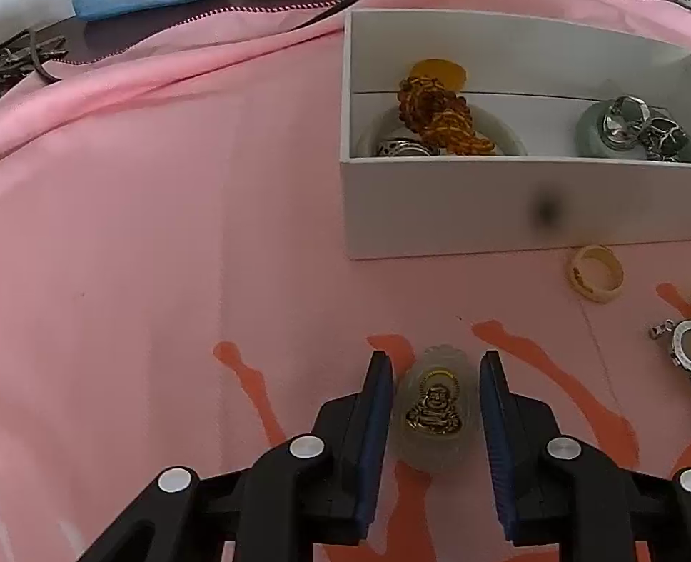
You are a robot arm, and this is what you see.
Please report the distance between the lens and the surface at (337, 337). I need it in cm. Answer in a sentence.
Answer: Along the camera's viewing axis, the surface at (337, 337) is 13.9 cm out.
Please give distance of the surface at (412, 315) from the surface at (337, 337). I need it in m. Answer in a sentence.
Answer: The vector from the surface at (412, 315) to the surface at (337, 337) has a length of 0.025 m.
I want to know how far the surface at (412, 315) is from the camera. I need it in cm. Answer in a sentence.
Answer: The estimated depth of the surface at (412, 315) from the camera is 14.1 cm.
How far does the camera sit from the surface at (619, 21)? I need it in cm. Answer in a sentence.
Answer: The surface at (619, 21) has a depth from the camera of 23.2 cm.
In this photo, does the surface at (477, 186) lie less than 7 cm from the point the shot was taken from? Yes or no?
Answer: no
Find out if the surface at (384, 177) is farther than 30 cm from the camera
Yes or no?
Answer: no
